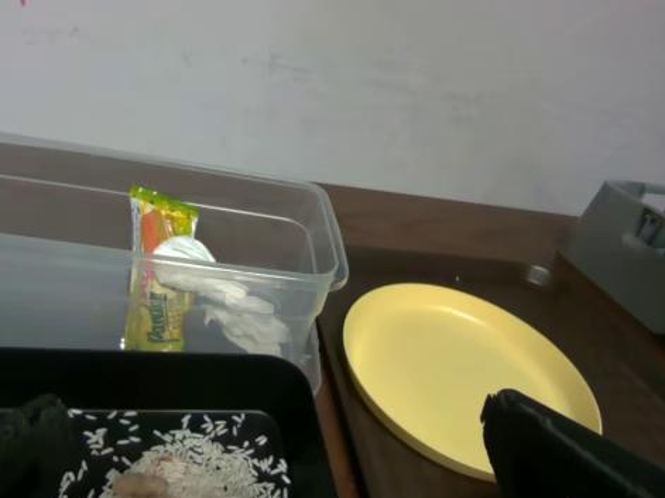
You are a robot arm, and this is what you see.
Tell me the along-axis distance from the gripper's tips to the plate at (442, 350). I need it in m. 0.226 metres.
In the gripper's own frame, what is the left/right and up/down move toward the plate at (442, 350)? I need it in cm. 13.6 centimetres right and 15.9 centimetres down.
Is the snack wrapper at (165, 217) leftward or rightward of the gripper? Left.
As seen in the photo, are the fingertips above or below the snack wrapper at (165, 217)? Below.
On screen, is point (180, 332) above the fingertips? Yes.
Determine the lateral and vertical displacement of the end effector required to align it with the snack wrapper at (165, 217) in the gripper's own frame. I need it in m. 0.081 metres left and 0.054 metres down.
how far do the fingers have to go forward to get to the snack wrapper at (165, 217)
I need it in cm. 24.9 centimetres.
